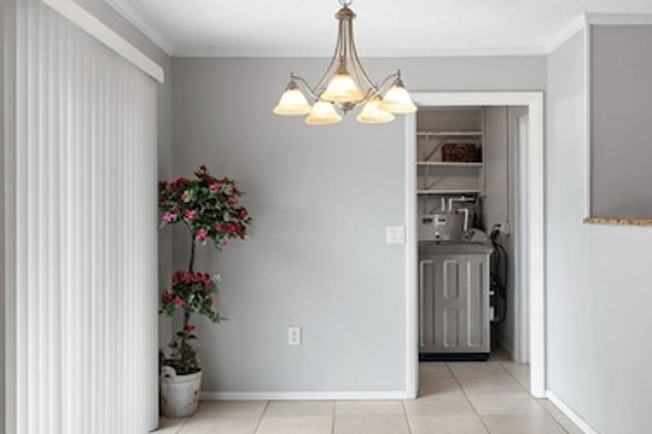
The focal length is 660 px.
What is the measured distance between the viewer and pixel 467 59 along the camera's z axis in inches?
172

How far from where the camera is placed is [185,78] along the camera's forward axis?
4.42 meters

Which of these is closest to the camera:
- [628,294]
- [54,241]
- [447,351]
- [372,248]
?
[54,241]

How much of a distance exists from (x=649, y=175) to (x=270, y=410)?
8.78ft

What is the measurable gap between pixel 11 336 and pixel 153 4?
1969 millimetres

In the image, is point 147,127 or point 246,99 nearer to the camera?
point 147,127

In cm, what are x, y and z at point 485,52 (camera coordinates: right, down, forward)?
(106, -109, 433)

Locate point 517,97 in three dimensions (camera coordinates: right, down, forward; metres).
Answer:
(1.28, -0.80, 4.35)

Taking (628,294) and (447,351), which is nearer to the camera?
(628,294)

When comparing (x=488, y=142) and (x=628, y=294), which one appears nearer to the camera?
(x=628, y=294)

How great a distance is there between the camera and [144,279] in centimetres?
363

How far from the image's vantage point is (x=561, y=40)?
4.05 meters

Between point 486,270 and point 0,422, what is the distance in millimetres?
4088

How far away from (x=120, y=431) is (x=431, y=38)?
9.38ft

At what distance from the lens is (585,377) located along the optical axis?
3.61m

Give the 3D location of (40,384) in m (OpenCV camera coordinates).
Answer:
(-1.04, 0.61, 2.45)

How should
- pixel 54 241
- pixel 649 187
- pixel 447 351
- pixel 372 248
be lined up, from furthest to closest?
pixel 447 351, pixel 372 248, pixel 649 187, pixel 54 241

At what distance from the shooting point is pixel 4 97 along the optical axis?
2.19m

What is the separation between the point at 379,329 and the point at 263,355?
0.79 meters

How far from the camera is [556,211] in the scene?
421cm

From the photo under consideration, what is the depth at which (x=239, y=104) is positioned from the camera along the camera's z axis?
4.39 meters

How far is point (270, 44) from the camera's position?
4249 millimetres

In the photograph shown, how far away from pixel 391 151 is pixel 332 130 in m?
0.41
